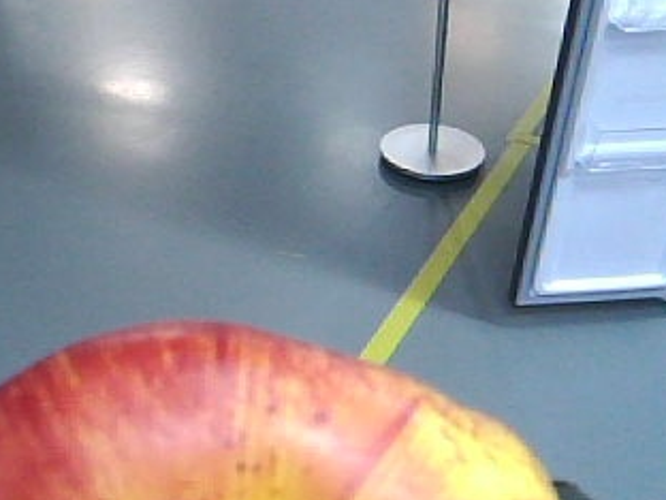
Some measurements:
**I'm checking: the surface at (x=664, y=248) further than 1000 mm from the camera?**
yes

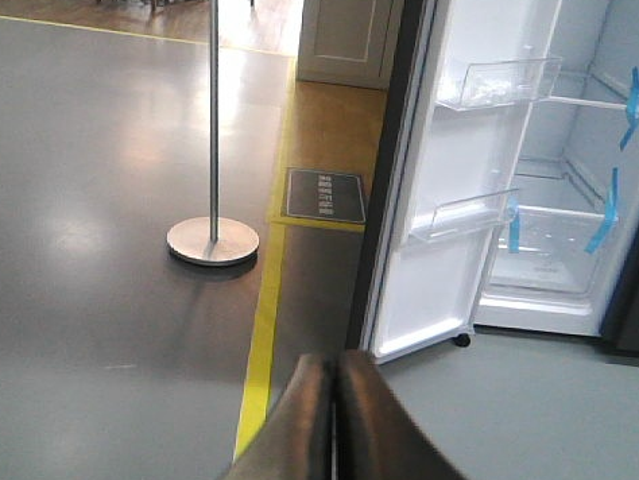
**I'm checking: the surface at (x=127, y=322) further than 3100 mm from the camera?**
no

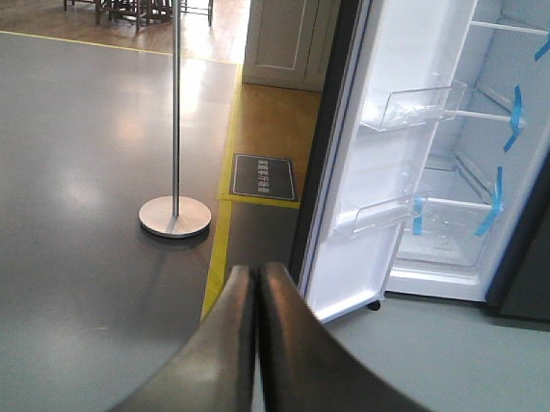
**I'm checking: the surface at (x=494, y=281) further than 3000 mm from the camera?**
no

